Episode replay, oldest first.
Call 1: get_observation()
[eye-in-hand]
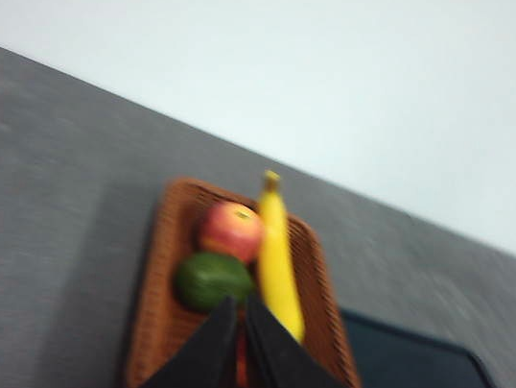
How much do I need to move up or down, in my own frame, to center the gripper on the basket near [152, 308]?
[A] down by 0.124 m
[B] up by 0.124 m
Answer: A
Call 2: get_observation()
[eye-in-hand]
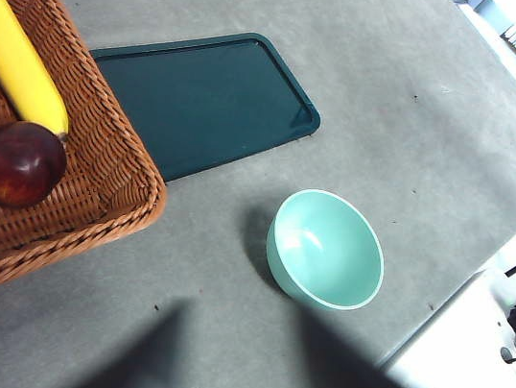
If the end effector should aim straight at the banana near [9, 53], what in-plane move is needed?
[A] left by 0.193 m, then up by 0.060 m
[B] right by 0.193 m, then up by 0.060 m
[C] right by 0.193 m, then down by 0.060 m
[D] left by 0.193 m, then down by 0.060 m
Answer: A
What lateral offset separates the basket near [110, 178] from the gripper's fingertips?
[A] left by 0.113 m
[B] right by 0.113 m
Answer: A
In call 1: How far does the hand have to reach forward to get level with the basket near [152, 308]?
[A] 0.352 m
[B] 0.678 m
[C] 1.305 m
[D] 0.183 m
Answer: D
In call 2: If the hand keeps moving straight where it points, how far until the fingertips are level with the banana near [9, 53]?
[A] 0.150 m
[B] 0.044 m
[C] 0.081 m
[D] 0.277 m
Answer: D
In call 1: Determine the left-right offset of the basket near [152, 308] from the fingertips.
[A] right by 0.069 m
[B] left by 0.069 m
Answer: B
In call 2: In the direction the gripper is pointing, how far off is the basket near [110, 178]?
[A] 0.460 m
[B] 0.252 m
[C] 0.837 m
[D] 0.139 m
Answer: B
